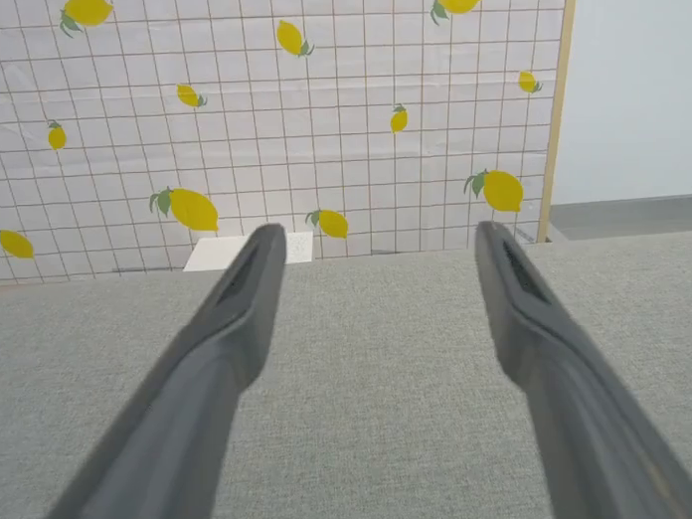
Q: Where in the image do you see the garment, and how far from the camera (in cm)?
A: This photo doesn't show any garment.
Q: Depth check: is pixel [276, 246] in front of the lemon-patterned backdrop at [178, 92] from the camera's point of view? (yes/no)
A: Yes
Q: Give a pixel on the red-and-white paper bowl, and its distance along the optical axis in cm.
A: I'd need a view that shows the red-and-white paper bowl, and this one doesn't.
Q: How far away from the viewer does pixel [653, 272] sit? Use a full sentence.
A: The scene depth at pixel [653, 272] is 37.6 cm.
